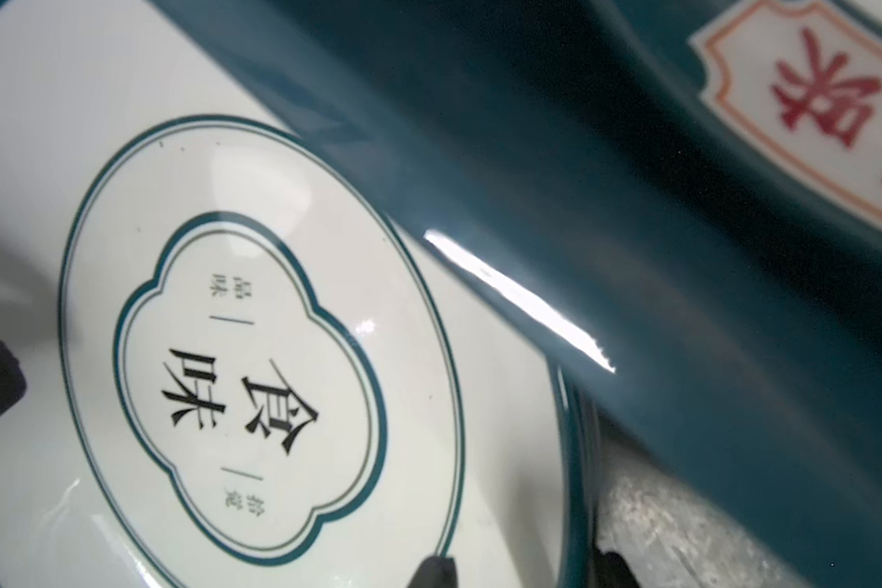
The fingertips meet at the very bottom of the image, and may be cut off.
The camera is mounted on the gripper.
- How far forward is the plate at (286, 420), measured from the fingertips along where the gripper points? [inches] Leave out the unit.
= 1.5
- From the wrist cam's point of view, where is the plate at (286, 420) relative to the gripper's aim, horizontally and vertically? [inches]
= left: 2.1 / up: 0.0
